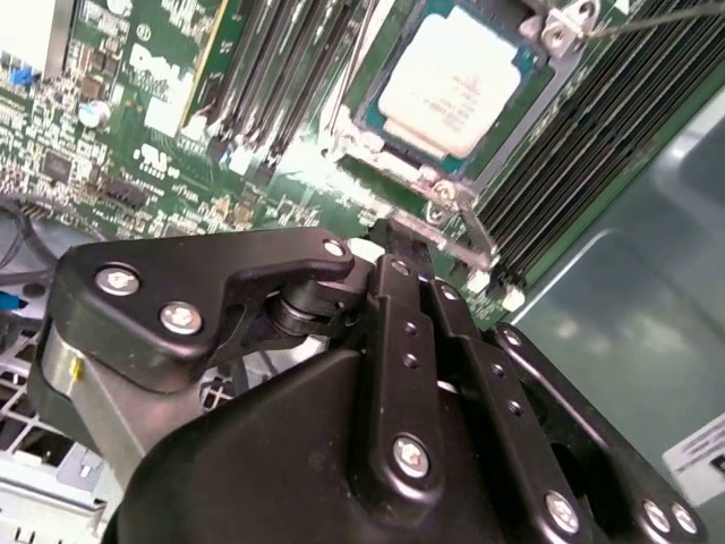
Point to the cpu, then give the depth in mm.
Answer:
(459, 82), 166 mm

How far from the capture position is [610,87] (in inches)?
6.75

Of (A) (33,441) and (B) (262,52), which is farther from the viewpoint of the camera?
(A) (33,441)

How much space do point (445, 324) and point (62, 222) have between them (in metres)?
0.199

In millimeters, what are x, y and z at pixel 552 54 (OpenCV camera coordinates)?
(71, -80, 165)

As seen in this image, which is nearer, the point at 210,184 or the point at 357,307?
the point at 357,307

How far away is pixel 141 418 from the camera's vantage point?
0.212ft

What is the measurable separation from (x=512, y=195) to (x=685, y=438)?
109 mm

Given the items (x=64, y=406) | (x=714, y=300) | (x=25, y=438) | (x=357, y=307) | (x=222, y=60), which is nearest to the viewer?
(x=64, y=406)

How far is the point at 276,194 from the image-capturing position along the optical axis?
20.3cm

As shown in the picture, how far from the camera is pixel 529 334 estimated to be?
21.2 cm

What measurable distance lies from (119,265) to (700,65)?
20.5 cm

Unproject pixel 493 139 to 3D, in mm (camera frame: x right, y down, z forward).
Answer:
(55, -53, 184)

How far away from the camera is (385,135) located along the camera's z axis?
18.0 centimetres

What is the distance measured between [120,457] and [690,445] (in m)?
0.144

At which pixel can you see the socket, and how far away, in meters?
(397, 166), 0.188 meters

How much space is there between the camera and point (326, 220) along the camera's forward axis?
0.684 feet

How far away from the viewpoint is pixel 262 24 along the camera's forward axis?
0.162 metres

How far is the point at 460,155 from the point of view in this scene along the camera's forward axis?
0.595 feet
